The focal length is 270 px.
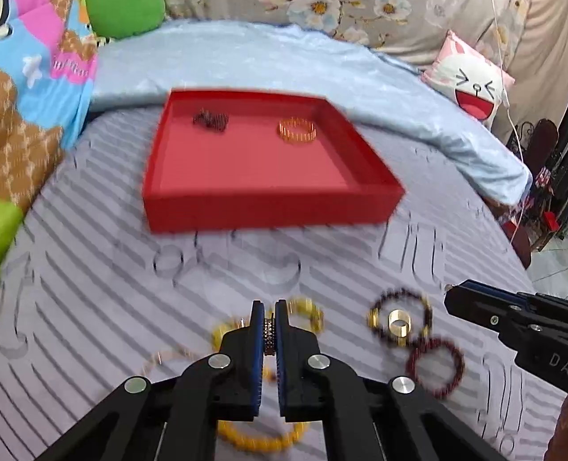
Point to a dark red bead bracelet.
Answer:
[435,364]

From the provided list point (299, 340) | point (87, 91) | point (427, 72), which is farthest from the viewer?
point (427, 72)

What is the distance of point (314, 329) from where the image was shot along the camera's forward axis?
19.5 centimetres

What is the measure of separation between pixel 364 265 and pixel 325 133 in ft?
0.792

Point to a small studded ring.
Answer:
(268, 337)

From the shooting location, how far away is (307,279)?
22.5cm

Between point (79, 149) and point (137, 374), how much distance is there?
30.3 centimetres

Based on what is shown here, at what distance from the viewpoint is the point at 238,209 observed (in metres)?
0.219

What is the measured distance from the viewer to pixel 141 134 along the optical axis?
32.2cm

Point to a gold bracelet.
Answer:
(296, 129)

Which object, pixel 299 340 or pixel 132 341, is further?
pixel 132 341

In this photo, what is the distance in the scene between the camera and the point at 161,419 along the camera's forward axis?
0.060 m

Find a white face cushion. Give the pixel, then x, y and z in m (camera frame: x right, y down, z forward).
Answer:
(473, 81), at (0.800, -0.623, 0.812)

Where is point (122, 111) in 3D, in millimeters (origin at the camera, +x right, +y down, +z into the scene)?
(-260, -199, 360)

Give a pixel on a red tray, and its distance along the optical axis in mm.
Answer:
[268,211], 230 mm

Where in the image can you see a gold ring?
[398,321]

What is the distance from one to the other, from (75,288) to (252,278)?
0.149 m

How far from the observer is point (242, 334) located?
0.303 ft

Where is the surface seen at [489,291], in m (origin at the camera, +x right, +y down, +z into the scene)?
(0.133, 0.038, 0.137)

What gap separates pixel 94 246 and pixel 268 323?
0.184m

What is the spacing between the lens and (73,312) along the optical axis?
156 mm

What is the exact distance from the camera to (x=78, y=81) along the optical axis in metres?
0.330

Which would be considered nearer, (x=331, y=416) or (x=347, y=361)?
(x=331, y=416)
